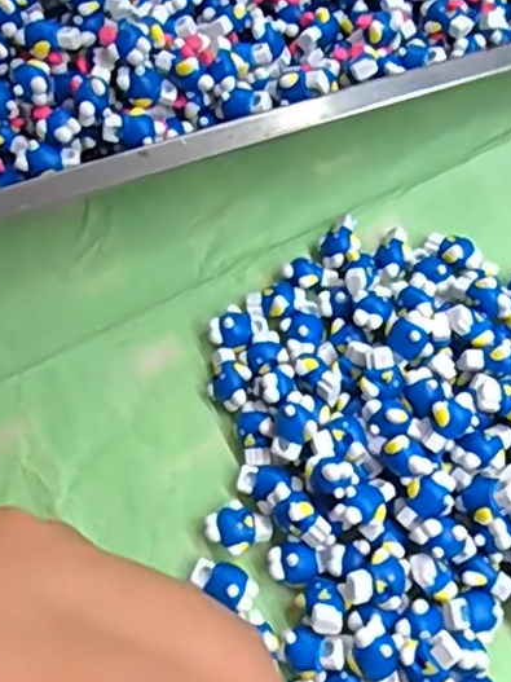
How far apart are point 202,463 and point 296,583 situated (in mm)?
51

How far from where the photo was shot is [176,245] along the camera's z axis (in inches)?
11.62

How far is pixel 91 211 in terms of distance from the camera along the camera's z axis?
0.297 m

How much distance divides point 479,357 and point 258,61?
139 mm

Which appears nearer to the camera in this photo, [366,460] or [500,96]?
[366,460]

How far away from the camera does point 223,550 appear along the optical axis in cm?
25.5

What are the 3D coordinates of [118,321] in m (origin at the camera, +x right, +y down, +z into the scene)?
(-0.051, -0.008, 0.282)

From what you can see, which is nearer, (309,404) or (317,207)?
(309,404)

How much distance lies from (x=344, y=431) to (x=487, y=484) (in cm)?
4.9

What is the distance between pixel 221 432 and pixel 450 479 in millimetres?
81

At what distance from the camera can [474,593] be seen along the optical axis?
0.822ft

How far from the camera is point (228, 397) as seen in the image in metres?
0.267

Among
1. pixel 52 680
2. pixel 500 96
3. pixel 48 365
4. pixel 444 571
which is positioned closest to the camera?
pixel 52 680

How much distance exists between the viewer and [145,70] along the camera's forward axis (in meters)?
0.265

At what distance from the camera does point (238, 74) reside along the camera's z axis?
0.909 feet

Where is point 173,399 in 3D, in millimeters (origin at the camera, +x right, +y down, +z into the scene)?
(-29, 20, 275)

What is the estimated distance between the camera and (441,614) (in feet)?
0.812

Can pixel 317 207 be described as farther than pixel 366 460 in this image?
Yes

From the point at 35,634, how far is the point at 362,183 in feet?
0.741

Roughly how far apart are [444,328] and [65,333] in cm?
13.8

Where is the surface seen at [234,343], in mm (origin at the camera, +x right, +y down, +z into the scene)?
(-7, 0, 275)

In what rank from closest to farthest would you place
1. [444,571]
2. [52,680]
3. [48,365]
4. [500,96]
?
1. [52,680]
2. [444,571]
3. [48,365]
4. [500,96]

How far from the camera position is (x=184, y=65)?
26.3 cm
